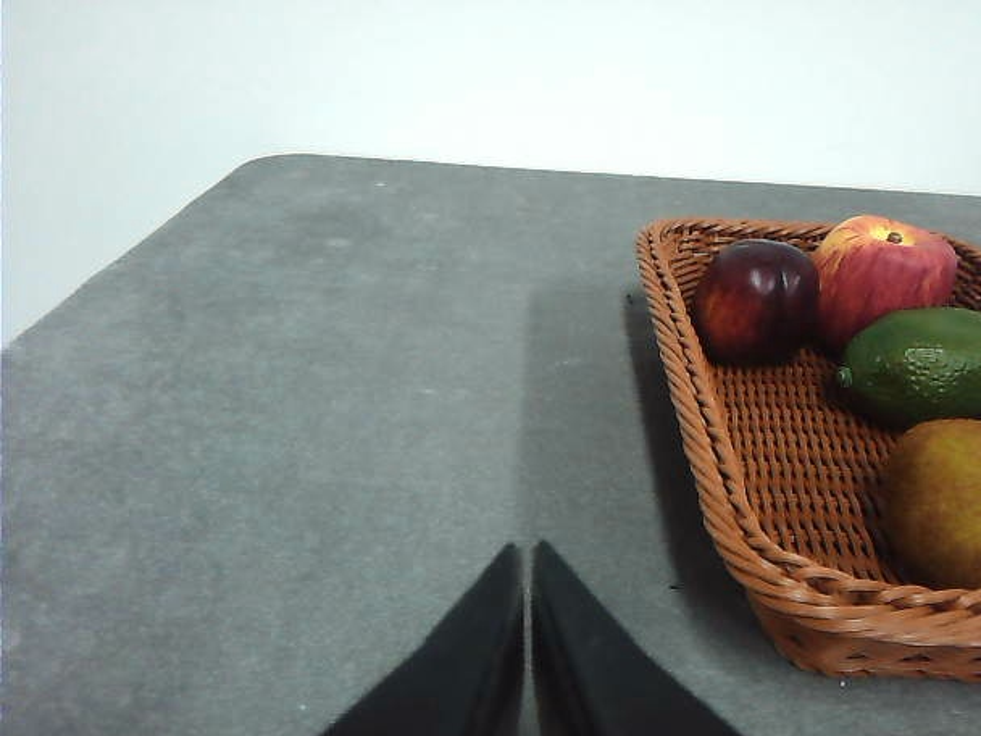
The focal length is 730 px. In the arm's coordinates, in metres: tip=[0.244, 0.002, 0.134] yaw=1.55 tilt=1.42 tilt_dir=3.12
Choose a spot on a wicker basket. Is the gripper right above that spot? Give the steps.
Wicker basket: pixel (759, 533)
Going straight down, the gripper lands: below the image
Offset right in the image ≈ 0.068 m
Offset up in the image ≈ 0.071 m
Image right, in the arm's axes = (cos(yaw), sin(yaw)) = (cos(1.55), sin(1.55)) = (0.021, 1.000)
Image up, in the arm's axes = (-sin(yaw), cos(yaw)) = (-1.000, 0.021)
Move = offset right × image right + offset up × image up = 0.068 × (0.021, 1.000) + 0.071 × (-1.000, 0.021) = (-0.070, 0.069) m
Goal = tip + move = (0.244, 0.002) + (-0.070, 0.069) = (0.174, 0.071) m
Length of the move = √((-0.070)² + 0.069²) = 0.098 m
Lined up (within 0.02 m)? 0.098 ≥ 0.02, so no
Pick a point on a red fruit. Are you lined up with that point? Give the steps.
Red fruit: pixel (881, 267)
Going straight down, the gripper lands: below the image
Offset right in the image ≈ 0.173 m
Offset up in the image ≈ 0.251 m
Image right, in the arm's axes = (cos(yaw), sin(yaw)) = (cos(1.55), sin(1.55)) = (0.021, 1.000)
Image up, in the arm's axes = (-sin(yaw), cos(yaw)) = (-1.000, 0.021)
Move = offset right × image right + offset up × image up = 0.173 × (0.021, 1.000) + 0.251 × (-1.000, 0.021) = (-0.247, 0.178) m
Goal = tip + move = (0.244, 0.002) + (-0.247, 0.178) = (-0.003, 0.180) m
Length of the move = √((-0.247)² + 0.178²) = 0.304 m
Lined up (within 0.02 m)? 0.304 ≥ 0.02, so no
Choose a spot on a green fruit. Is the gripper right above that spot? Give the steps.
Green fruit: pixel (931, 363)
Going straight down, the gripper lands: below the image
Offset right in the image ≈ 0.175 m
Offset up in the image ≈ 0.192 m
Image right, in the arm's axes = (cos(yaw), sin(yaw)) = (cos(1.55), sin(1.55)) = (0.021, 1.000)
Image up, in the arm's axes = (-sin(yaw), cos(yaw)) = (-1.000, 0.021)
Move = offset right × image right + offset up × image up = 0.175 × (0.021, 1.000) + 0.192 × (-1.000, 0.021) = (-0.188, 0.179) m
Goal = tip + move = (0.244, 0.002) + (-0.188, 0.179) = (0.056, 0.181) m
Length of the move = √((-0.188)² + 0.179²) = 0.260 m
Lined up (within 0.02 m)? 0.260 ≥ 0.02, so no
